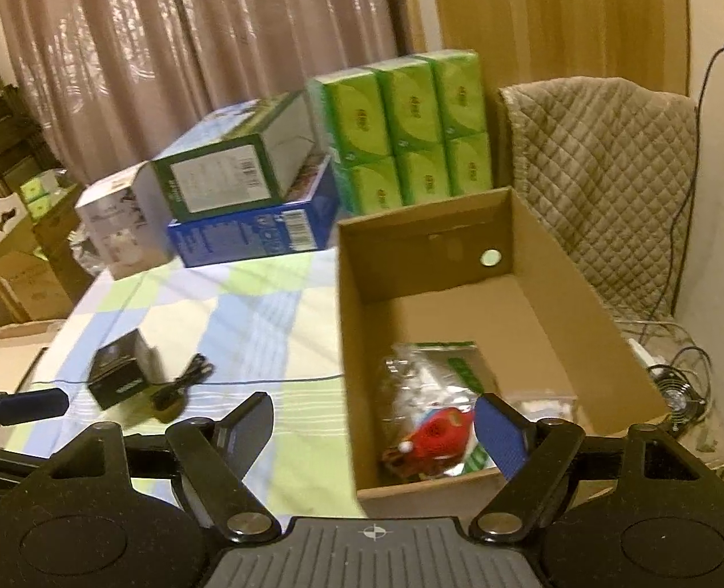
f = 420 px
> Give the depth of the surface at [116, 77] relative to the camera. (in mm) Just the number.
1440
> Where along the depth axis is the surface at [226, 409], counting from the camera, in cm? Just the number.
48
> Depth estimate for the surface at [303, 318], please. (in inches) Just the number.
23
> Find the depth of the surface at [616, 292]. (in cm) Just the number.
80
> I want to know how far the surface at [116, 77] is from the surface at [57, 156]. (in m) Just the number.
0.60
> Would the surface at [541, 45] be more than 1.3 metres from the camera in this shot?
no
